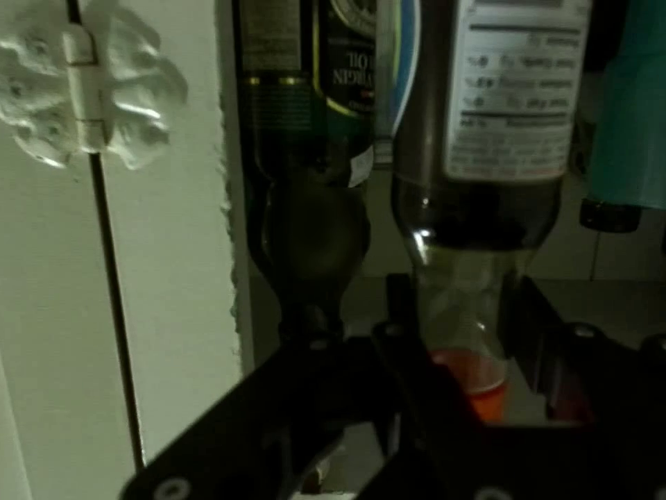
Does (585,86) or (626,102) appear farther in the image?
(585,86)

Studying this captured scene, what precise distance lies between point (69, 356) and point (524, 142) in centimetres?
18.5

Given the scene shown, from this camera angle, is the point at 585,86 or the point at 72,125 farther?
the point at 585,86

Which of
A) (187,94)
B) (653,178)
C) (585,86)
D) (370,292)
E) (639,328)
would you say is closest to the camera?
(187,94)

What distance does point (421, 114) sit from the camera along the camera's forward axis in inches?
4.97

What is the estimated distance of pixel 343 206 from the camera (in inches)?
9.60

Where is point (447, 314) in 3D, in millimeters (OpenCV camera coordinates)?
(34, 19, 146)

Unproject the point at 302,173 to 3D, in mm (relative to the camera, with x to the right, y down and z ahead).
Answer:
(-13, -35, 233)

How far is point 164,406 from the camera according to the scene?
0.214 m

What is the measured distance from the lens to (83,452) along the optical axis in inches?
8.63

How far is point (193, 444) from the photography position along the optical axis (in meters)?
0.089

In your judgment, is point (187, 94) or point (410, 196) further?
point (187, 94)

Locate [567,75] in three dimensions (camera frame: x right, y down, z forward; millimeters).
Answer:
(56, -42, 118)

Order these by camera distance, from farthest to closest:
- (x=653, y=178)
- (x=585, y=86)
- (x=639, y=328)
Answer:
(x=639, y=328) → (x=585, y=86) → (x=653, y=178)

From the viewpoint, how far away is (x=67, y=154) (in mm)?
183

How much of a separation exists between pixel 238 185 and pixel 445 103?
99mm

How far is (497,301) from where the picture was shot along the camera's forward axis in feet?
0.472

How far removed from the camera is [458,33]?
0.375 ft

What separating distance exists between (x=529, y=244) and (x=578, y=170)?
42.5 cm

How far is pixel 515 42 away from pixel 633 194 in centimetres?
15.1

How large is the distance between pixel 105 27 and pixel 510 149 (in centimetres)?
13.5

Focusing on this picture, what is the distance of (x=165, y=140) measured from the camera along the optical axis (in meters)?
0.181

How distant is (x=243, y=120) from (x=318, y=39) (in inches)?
1.90
